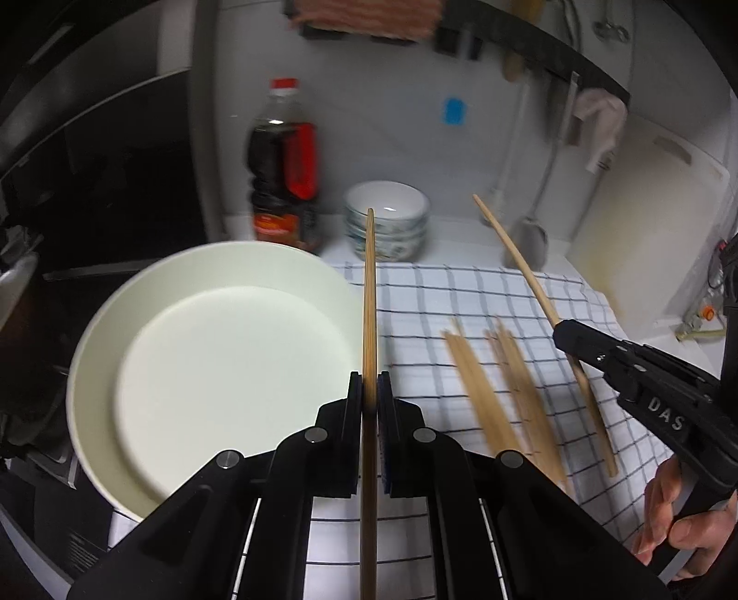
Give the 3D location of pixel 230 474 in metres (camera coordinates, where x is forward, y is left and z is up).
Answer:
(0.055, 0.034, -0.041)

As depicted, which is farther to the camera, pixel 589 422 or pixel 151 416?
pixel 589 422

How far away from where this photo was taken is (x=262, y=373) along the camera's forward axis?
9.70 inches

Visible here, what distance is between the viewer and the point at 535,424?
0.248 meters

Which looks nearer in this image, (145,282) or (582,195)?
(145,282)

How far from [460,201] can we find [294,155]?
0.982 feet

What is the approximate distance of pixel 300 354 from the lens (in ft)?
0.877

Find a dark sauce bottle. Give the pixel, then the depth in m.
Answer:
[284, 185], 0.321 m

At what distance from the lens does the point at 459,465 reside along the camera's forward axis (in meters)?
0.061

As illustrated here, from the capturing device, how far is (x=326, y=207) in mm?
447

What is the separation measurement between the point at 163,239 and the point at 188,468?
0.348 metres

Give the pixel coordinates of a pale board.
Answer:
(646, 222)

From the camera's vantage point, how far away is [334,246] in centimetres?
44.4

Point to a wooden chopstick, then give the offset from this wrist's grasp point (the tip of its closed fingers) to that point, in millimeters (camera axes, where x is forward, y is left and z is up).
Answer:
[369, 296], offset (27, 0, 42)

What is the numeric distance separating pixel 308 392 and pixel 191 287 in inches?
7.56

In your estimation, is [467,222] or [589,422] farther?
[467,222]

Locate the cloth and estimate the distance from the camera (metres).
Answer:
(461, 296), 0.375 metres

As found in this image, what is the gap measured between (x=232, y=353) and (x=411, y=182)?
0.369 m

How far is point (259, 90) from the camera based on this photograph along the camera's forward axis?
29.5cm

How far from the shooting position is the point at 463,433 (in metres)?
0.243

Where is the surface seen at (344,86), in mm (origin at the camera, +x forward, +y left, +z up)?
(310, 35, 316)

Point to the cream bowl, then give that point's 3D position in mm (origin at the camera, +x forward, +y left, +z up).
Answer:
(208, 365), at (240, 157, -55)
